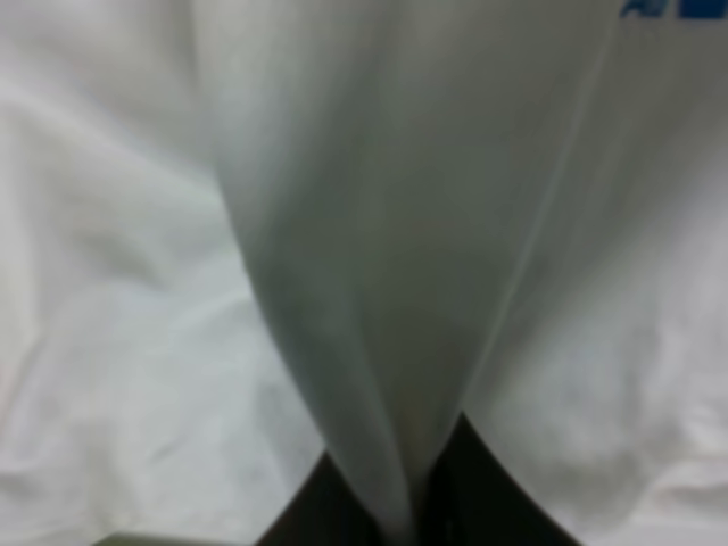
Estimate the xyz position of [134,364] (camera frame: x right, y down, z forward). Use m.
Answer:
(-0.066, 0.024, 0.195)

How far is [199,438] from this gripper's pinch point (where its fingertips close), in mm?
100

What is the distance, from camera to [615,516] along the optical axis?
203 millimetres

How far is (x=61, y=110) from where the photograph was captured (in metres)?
0.162

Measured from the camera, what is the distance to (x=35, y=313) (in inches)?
7.47

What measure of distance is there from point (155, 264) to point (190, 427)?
0.052m

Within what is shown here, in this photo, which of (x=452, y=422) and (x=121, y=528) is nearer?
(x=452, y=422)

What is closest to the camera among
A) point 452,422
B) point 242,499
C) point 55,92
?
point 452,422

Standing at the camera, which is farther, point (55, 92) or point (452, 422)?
point (55, 92)

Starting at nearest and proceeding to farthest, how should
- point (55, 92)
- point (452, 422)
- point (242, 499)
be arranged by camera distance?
point (452, 422) < point (55, 92) < point (242, 499)

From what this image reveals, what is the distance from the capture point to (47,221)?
0.176 meters

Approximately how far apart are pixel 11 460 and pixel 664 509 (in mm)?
197

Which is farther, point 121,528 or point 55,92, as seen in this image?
point 121,528

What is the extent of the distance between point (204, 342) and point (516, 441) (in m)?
0.093

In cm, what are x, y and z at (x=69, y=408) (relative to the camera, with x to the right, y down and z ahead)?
(-8.9, 3.9, 20.5)

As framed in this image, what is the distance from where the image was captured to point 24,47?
0.508 feet

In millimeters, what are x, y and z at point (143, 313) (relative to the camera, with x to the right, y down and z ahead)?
(-62, 10, 188)

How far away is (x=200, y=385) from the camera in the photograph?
0.646 feet

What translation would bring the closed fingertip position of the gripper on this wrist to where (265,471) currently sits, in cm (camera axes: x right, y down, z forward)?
(-3.5, 2.8, 8.5)

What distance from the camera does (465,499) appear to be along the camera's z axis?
3.48 inches

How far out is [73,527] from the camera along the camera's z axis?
22.6 centimetres

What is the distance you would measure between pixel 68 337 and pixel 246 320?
0.162 feet

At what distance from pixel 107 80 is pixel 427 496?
0.117 meters

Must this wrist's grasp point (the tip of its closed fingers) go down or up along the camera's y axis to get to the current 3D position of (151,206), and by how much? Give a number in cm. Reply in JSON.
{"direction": "up", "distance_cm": 4.8}

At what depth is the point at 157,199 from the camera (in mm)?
175

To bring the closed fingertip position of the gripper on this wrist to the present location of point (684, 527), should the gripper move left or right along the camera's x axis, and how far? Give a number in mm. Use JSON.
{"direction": "right", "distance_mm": 88}
